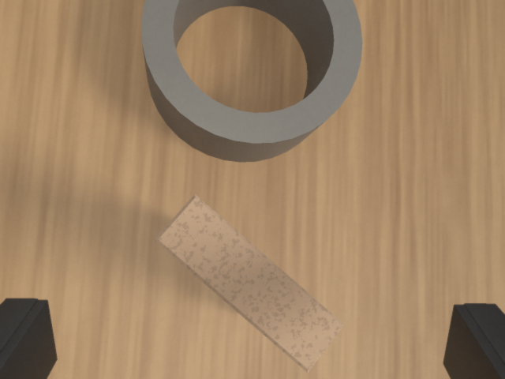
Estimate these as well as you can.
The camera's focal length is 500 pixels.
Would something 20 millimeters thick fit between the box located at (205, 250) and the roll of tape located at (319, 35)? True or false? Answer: true
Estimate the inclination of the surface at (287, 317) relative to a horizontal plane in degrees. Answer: about 0°
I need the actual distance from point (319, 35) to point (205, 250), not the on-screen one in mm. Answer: about 163 millimeters
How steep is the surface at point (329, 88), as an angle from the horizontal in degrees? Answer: about 0°
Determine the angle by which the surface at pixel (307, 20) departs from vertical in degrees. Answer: about 0°
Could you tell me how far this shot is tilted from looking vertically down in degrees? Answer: about 12°
